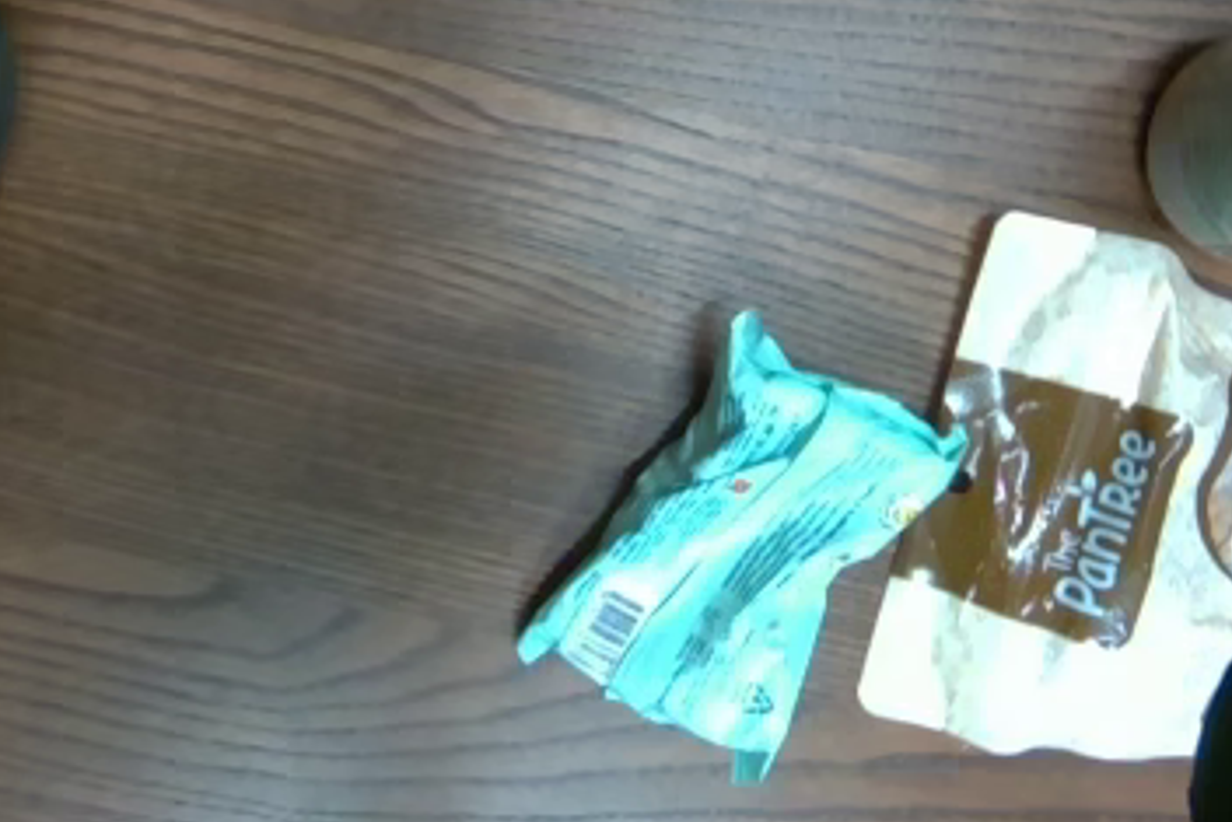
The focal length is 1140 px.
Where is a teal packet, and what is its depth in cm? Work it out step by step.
Location: (803, 470)
Edges: (638, 712), (844, 387)
Size in the image = √((844 − 638)² + (712 − 387)²) = 385 px
Actual size ≈ 11.1 cm
Depth = focal length × actual size / size in the image = 1140 × 11.1 / 385 = 32.9 cm
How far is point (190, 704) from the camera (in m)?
0.347
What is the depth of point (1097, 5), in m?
0.324
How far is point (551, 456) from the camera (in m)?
0.338
